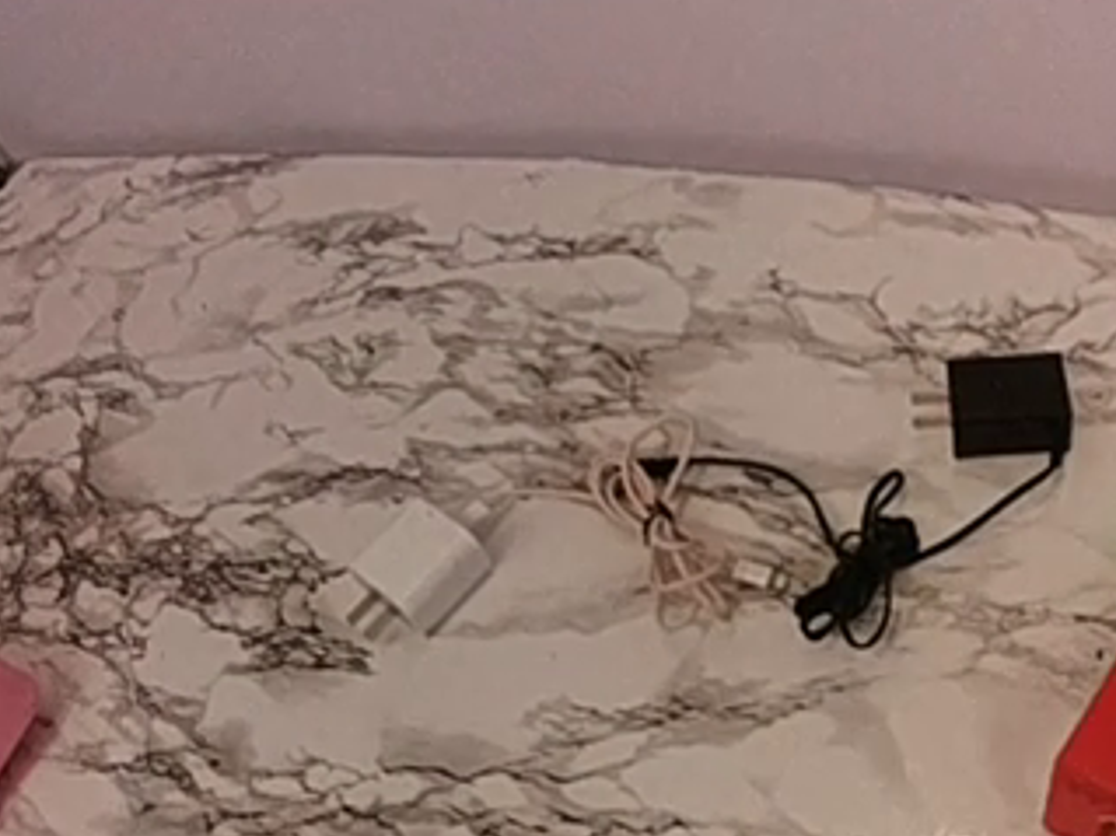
**Question:** Imagine wiping the image blank with a sideways stroke beginning at the left border. Does the black adapter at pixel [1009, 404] vanish ahead of the centre point?
**Answer:** No

**Question:** Which way should a virtual pan shift the view, right or left, so that the black adapter drifts toward the edge?
**Answer:** Left

